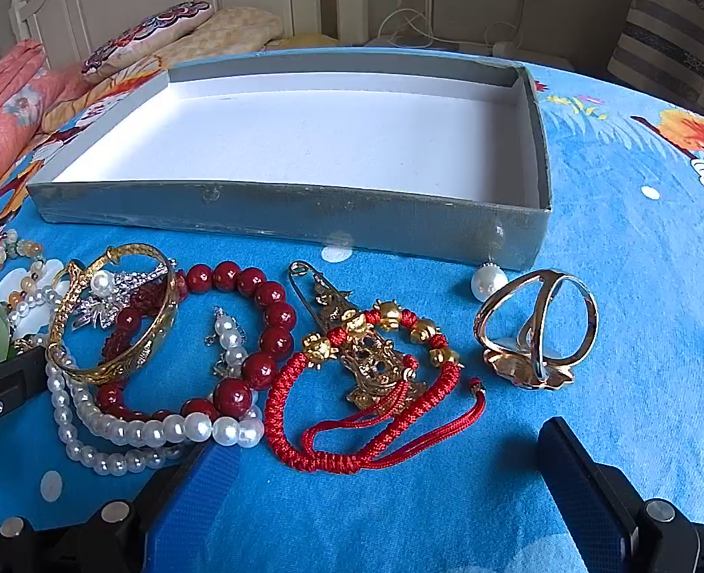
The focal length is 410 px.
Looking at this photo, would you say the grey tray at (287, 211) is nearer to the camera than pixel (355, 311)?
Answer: No
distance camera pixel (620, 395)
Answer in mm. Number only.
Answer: 115
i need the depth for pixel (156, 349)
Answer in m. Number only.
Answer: 0.131
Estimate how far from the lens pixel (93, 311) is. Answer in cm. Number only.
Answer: 15.3
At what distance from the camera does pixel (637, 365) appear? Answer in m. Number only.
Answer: 0.121
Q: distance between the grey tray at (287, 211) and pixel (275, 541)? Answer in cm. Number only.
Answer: 11.8
